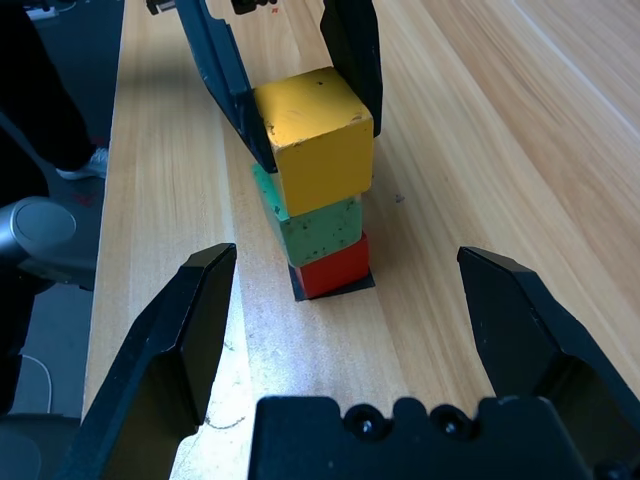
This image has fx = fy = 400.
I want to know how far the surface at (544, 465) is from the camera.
Maybe 0.054 metres.
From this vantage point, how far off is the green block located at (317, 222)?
Maybe 0.186 metres.
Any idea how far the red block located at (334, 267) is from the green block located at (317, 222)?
It's about 0.042 metres.
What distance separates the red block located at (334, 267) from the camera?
I'd say 0.220 metres.
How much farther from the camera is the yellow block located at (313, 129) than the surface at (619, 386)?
0.081 metres behind.
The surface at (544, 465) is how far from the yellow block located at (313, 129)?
That's roughly 0.128 metres.
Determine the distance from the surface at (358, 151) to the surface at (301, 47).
My estimate is 0.264 metres.
